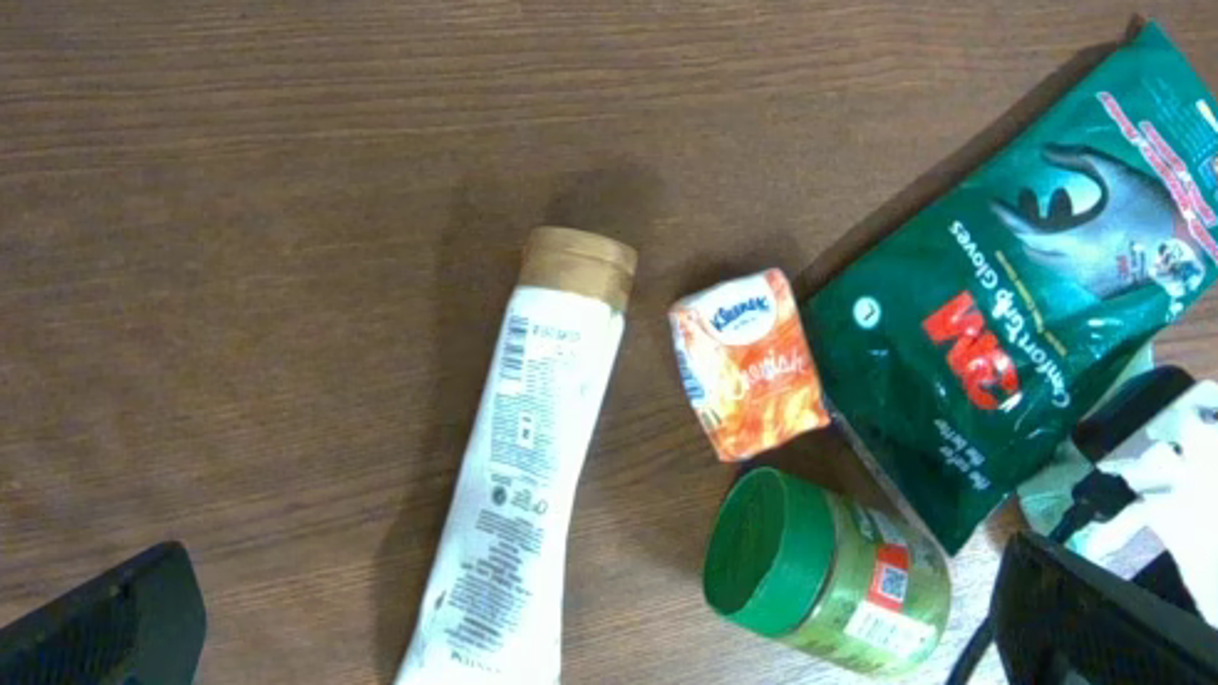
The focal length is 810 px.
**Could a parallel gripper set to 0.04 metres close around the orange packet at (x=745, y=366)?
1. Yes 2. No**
2. No

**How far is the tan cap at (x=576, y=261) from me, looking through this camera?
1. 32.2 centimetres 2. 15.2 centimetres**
1. 32.2 centimetres

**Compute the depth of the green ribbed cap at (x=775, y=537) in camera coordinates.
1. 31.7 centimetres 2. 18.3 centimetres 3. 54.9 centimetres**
1. 31.7 centimetres

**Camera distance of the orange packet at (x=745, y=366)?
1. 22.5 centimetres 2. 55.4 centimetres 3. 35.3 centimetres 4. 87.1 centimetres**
3. 35.3 centimetres

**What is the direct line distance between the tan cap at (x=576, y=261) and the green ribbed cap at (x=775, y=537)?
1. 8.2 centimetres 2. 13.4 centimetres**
2. 13.4 centimetres

